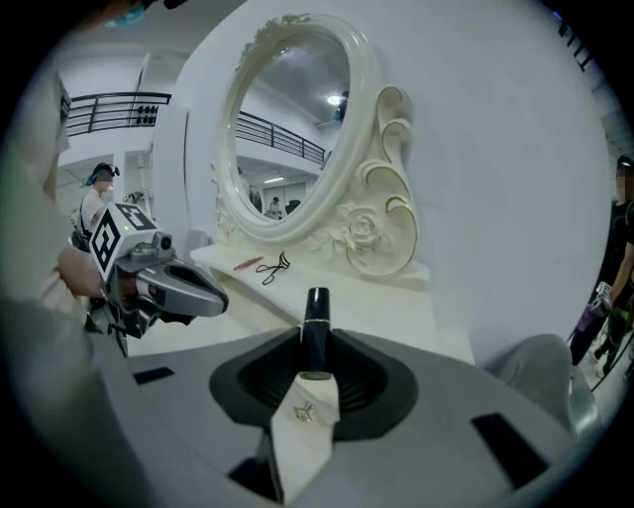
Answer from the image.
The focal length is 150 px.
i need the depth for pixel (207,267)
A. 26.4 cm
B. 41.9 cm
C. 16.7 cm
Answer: B
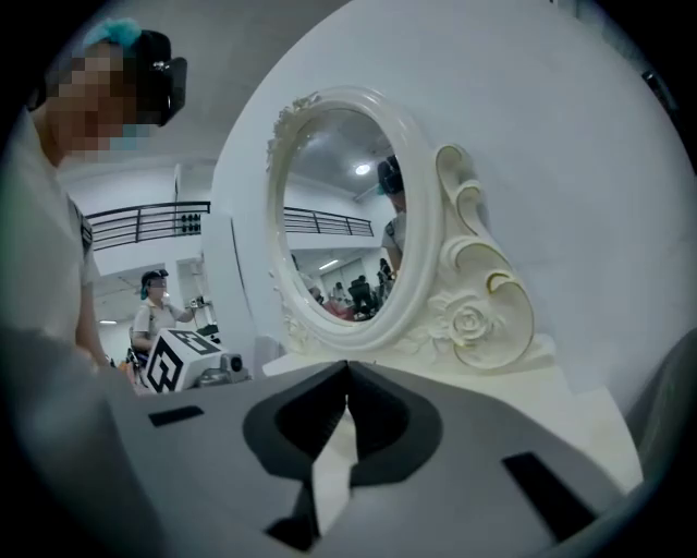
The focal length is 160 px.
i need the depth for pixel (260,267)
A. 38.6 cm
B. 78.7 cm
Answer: B
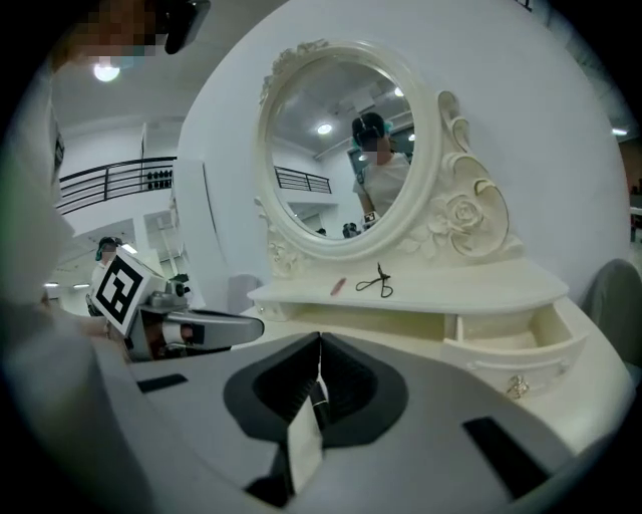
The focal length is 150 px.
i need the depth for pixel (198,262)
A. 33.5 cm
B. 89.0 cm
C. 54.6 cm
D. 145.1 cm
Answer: B
